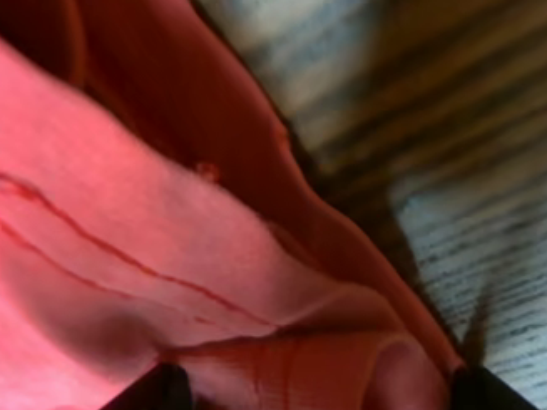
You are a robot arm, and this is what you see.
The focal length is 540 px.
- At what distance from the camera does the spot at pixel column 362, row 42 appear?
- 2.5 inches
- In this picture, how far from the camera is the spot at pixel column 410, row 285?
- 3.3 inches
- The spot at pixel column 475, row 154 is how far from the camera?
- 2.8 inches
